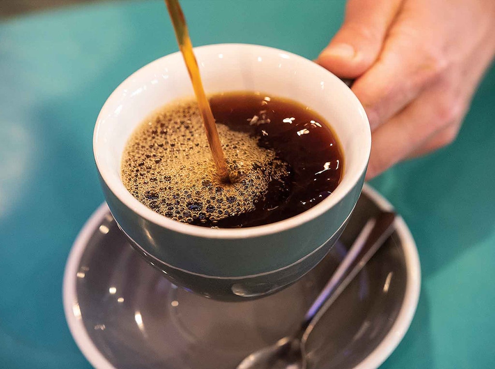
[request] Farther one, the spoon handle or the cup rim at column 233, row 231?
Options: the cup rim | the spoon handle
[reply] the spoon handle
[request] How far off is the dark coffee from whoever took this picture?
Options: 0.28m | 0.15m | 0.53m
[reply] 0.28m
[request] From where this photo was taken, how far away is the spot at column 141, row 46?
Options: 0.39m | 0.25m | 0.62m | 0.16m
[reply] 0.39m
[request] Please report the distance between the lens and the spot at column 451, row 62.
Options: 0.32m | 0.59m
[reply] 0.32m
